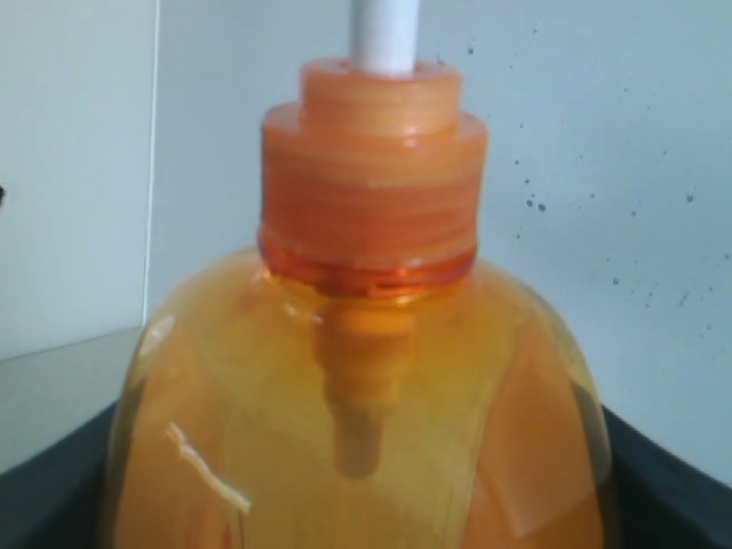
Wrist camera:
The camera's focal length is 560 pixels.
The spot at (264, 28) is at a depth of 590 millimeters.
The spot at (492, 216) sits 431 millimeters from the camera.
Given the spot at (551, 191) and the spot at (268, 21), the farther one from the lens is the spot at (268, 21).
